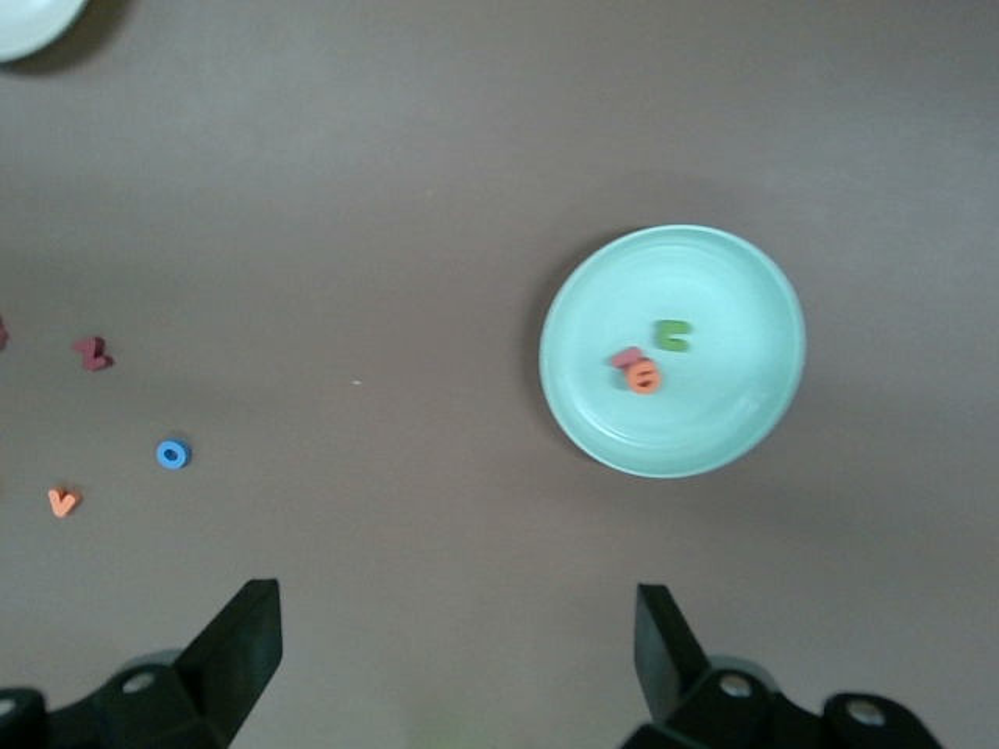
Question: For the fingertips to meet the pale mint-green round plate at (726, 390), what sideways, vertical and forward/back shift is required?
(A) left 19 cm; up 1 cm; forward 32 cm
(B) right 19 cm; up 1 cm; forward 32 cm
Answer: (B)

